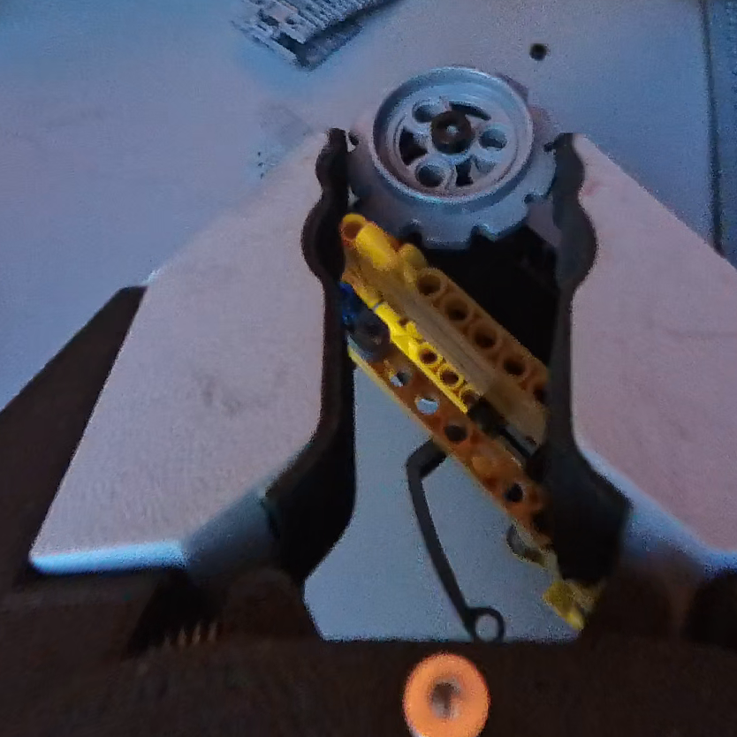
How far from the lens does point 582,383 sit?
79 mm

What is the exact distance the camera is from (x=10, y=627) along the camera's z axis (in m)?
0.068

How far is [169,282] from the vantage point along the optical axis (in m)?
0.097

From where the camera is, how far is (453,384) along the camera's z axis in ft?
0.483

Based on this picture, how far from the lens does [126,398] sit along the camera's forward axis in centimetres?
8.4
